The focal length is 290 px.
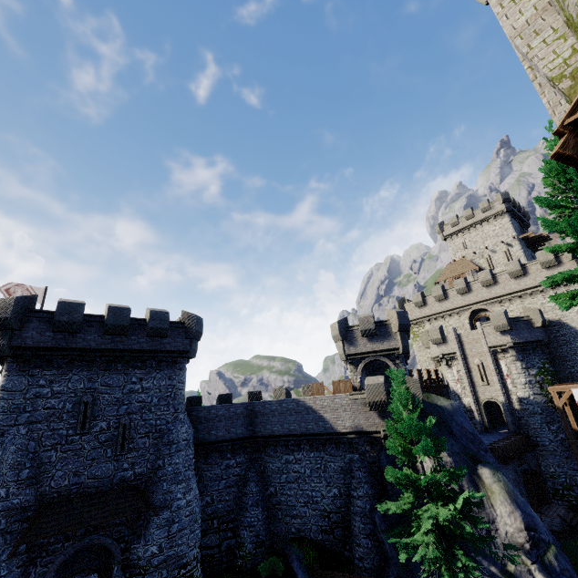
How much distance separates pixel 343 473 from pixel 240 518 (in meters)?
8.23

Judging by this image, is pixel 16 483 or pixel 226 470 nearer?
pixel 16 483

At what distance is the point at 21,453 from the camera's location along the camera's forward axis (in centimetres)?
1488

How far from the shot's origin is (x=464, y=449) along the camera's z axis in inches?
788

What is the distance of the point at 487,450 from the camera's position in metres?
21.4

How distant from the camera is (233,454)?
74.7 ft

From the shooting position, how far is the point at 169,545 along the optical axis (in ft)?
54.7

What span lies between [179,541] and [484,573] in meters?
16.7

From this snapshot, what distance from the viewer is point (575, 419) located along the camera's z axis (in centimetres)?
2786

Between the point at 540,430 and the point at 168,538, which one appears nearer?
the point at 168,538

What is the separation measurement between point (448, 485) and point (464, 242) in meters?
43.9

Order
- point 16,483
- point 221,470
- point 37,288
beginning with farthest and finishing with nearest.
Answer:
point 37,288, point 221,470, point 16,483

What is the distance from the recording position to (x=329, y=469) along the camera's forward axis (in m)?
21.1

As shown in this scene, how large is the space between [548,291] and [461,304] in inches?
342

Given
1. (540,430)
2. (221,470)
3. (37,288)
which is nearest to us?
(221,470)

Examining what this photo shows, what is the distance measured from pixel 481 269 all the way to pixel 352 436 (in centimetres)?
3988

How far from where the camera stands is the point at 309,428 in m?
22.0

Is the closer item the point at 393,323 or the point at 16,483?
the point at 16,483

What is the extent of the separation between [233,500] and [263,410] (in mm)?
6588

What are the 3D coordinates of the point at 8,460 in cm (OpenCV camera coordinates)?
(-1382, 848, 1440)

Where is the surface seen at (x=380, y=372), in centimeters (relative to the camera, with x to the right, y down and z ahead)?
(920, 837, 2925)

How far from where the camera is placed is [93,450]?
55.1 feet

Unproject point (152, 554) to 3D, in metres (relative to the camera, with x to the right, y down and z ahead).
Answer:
(-7.56, 14.76, 16.20)
